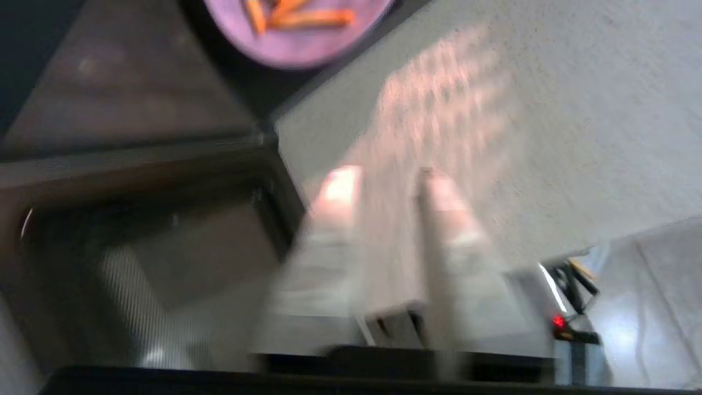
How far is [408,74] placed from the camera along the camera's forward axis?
33.8cm

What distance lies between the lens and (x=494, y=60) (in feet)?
1.009

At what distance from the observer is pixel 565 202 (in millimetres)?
314

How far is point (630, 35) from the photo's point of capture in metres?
0.269

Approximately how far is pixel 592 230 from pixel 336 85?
0.912 ft

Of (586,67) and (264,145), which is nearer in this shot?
(586,67)

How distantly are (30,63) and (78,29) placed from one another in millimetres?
54

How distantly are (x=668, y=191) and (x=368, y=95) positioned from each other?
0.884 feet

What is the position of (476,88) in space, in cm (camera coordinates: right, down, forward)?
(11.2, -10.0, 31.8)

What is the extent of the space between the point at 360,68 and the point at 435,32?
7.9cm

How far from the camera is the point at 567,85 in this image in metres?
0.292

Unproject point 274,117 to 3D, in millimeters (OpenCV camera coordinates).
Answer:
(-91, -94, 406)

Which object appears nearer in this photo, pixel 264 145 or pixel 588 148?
pixel 588 148

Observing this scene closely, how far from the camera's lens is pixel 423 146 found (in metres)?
0.349

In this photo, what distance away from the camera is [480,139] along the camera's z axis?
328 mm

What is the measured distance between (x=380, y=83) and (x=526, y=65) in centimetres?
13.1

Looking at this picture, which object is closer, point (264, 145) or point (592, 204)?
point (592, 204)

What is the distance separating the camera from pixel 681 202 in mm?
282

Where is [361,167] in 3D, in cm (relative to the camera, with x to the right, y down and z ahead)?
(0.8, -3.4, 37.9)

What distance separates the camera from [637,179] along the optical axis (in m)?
0.290

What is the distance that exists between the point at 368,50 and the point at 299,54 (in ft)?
0.251
